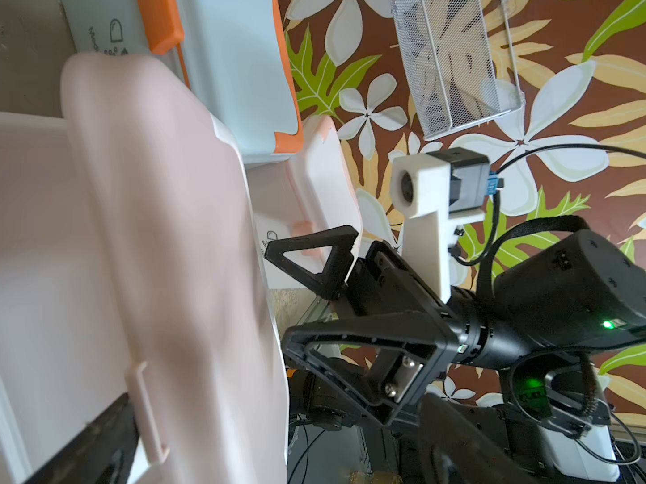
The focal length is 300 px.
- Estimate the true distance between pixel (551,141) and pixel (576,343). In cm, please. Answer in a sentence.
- The 3D distance between pixel (551,141) and pixel (576,343) comes to 47cm.
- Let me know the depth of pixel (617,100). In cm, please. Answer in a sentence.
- Pixel (617,100) has a depth from the camera of 52cm.
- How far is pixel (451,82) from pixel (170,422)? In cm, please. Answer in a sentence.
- The distance separating pixel (451,82) and pixel (170,422) is roughly 65cm.
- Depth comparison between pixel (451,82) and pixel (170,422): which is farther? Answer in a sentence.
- Comparing pixel (170,422) and pixel (451,82), the more distant object is pixel (451,82).
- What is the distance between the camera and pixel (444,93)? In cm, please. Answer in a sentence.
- The distance from the camera to pixel (444,93) is 58cm.
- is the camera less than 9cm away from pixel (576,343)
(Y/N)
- N
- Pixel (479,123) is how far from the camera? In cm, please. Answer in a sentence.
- Seen from the camera, pixel (479,123) lies at a depth of 58cm.
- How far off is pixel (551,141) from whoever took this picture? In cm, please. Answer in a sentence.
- The distance between the lens and pixel (551,141) is 56cm.
